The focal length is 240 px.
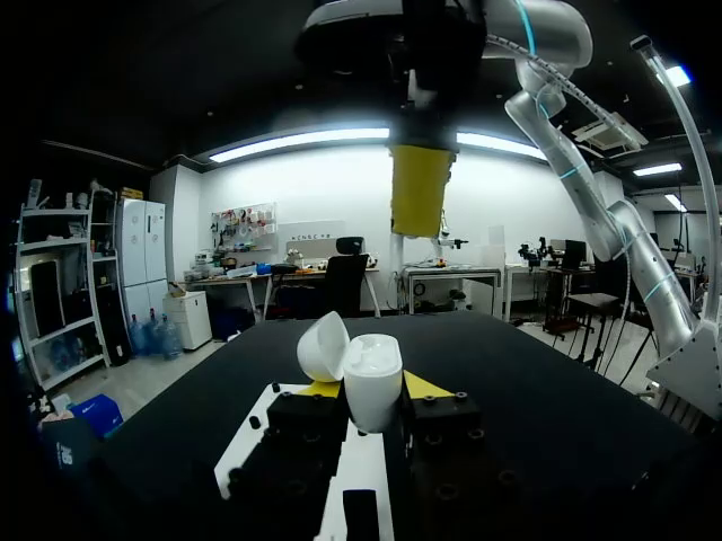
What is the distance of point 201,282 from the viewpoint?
2.451 meters

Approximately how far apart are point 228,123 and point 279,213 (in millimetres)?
1635

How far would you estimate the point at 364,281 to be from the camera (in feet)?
9.606

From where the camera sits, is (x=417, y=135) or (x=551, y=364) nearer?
(x=417, y=135)

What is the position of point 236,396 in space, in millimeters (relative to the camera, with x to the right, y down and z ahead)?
(-203, 162, 270)

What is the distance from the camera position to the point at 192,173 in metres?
2.655

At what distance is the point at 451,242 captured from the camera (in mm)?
2534

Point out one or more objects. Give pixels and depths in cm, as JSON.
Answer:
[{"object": "case", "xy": [372, 387], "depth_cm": 8.1}]

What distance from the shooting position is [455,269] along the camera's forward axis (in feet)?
7.250

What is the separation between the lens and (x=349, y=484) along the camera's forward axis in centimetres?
14.3

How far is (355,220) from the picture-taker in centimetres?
300.9

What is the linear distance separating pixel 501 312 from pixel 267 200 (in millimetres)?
3454

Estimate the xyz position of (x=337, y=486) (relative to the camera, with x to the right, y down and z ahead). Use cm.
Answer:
(-3.2, 16.5, 13.9)

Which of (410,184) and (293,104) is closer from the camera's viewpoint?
(410,184)

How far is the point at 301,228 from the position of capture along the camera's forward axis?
299.1 centimetres

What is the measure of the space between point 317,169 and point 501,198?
2.675m

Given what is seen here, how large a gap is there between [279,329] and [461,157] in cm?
344.2

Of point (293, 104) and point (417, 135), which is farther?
point (293, 104)
